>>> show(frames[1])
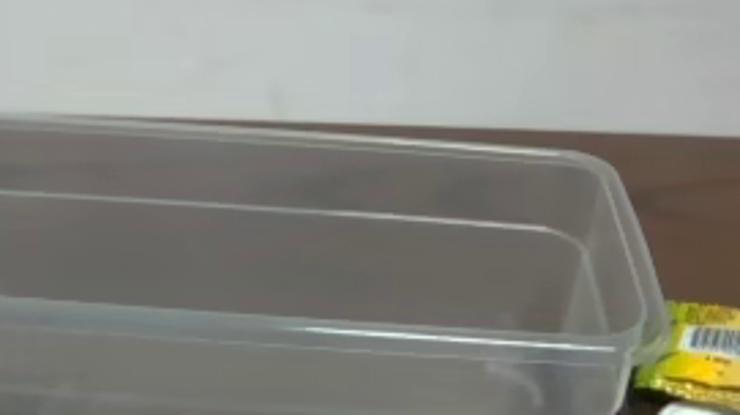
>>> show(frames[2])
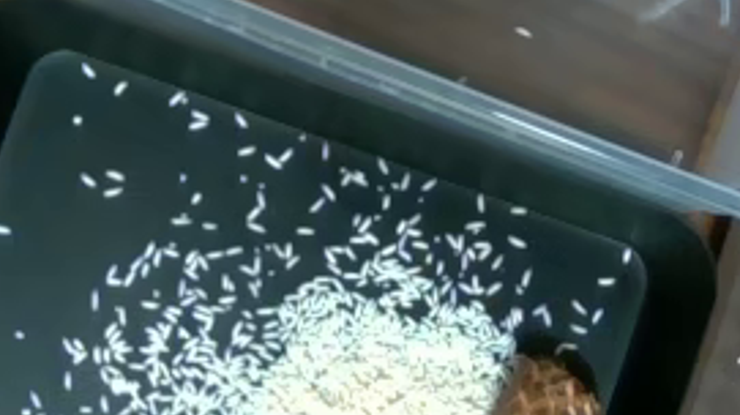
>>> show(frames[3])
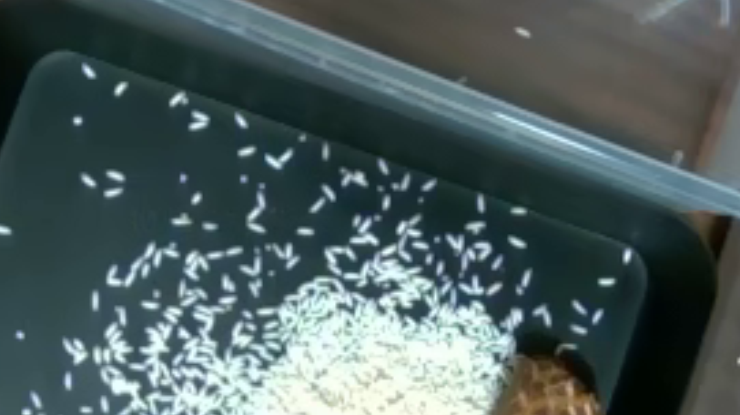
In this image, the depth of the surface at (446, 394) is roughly 331 millimeters.
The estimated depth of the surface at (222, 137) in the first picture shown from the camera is 358 millimeters.
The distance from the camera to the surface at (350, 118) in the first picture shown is 621 millimeters.
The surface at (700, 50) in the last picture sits 351 millimeters from the camera.
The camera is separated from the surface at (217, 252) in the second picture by 332 millimeters.
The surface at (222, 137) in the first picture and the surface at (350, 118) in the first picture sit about 268 millimeters from each other.
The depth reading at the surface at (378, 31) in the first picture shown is 592 millimeters.
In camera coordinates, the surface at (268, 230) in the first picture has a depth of 370 millimeters.
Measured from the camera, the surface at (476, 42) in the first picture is 595 millimeters away.
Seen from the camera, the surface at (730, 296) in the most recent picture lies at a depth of 342 millimeters.
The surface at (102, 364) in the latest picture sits 326 millimeters from the camera.
